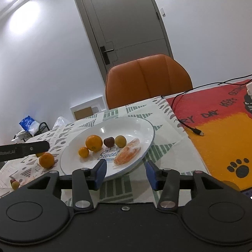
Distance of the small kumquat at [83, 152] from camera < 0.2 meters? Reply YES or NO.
NO
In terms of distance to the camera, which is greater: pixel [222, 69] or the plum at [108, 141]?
Pixel [222, 69] is the more distant one.
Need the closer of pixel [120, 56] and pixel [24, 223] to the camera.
Pixel [24, 223], by the look of it.
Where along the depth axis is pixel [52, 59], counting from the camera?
Close to 1.49 meters.
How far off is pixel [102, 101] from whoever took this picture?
It's 1.74 meters away.
